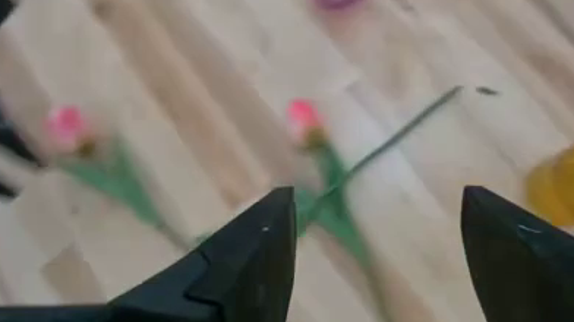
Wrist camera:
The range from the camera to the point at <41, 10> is 0.53 meters.
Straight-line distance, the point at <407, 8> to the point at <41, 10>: 0.39 meters.
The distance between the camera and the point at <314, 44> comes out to 0.47 meters.
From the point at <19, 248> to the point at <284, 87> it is 0.30 meters.
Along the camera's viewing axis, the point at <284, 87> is 0.47 meters out.
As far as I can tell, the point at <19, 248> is 0.48 meters from the camera.
